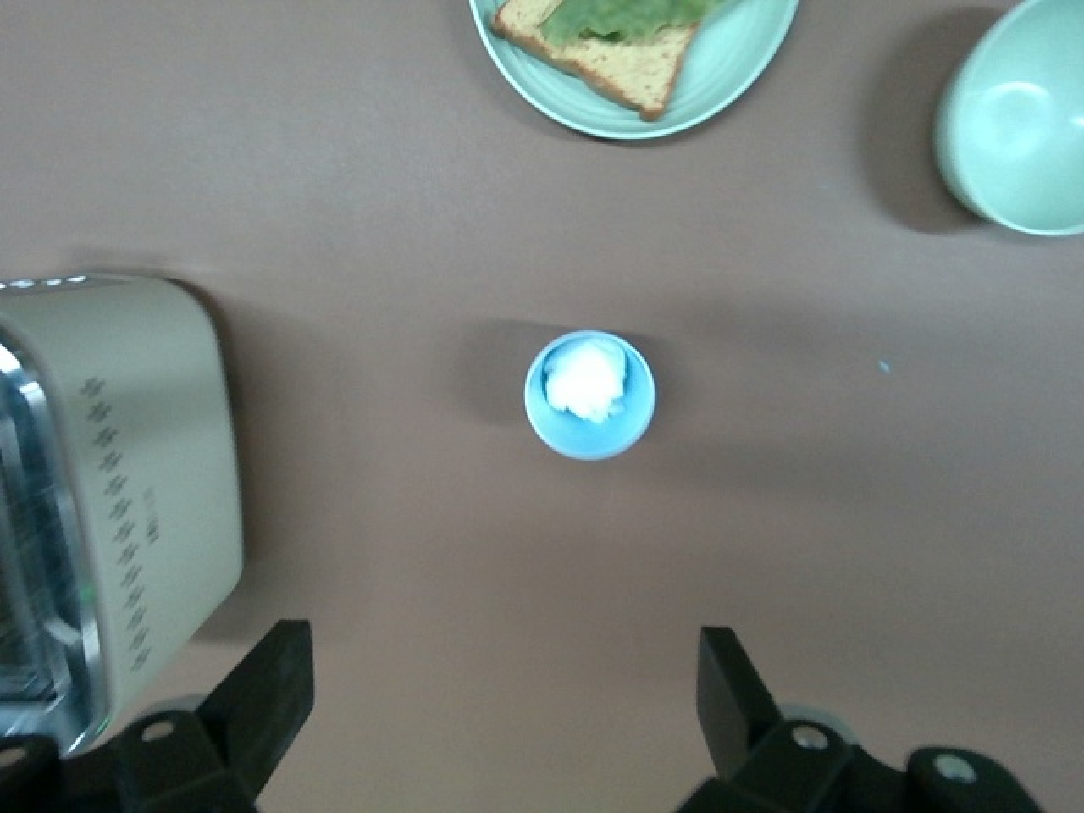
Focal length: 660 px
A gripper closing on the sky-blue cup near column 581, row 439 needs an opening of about 0.08 m.
